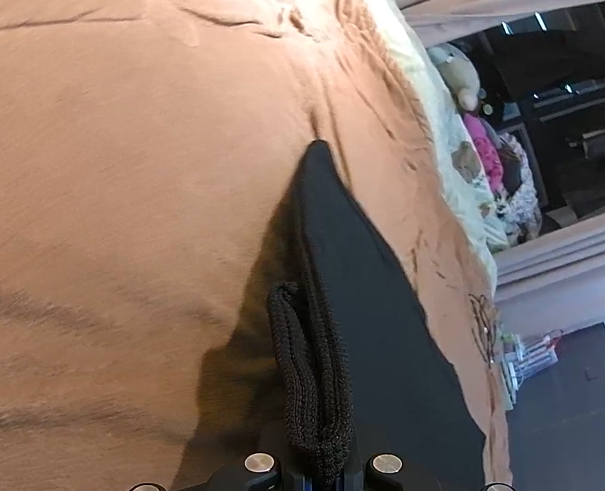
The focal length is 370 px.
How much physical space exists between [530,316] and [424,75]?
1.503 meters

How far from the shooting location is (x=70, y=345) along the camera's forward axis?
100 millimetres

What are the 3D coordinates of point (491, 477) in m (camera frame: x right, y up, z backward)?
(0.402, -0.479, -0.589)

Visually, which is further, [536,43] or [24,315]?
[536,43]

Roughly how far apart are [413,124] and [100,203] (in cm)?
87.1

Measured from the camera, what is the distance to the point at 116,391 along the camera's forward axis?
0.107 meters

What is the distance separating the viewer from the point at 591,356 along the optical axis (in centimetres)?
152.6

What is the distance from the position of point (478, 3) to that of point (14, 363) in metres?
1.594

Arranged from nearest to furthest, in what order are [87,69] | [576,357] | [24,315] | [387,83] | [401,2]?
[24,315], [87,69], [387,83], [401,2], [576,357]

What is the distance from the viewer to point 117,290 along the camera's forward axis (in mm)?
125

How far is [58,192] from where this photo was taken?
11.6 centimetres

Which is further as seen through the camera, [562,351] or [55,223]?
[562,351]

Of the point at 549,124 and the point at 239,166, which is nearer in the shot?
the point at 239,166

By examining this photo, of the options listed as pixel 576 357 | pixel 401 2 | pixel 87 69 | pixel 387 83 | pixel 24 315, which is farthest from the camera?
pixel 576 357

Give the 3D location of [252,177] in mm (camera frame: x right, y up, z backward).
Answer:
(-33, 45, -239)

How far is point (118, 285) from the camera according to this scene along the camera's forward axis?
0.416 feet

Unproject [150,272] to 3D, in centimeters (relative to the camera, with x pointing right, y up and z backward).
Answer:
(-6.2, -1.0, -14.2)

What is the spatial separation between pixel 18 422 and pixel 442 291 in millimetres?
705

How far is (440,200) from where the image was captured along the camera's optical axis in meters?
0.944

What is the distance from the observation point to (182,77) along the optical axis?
211 millimetres

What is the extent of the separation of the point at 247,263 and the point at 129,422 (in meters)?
0.110

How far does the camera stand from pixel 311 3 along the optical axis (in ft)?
1.967

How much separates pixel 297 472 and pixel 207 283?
10.9 cm
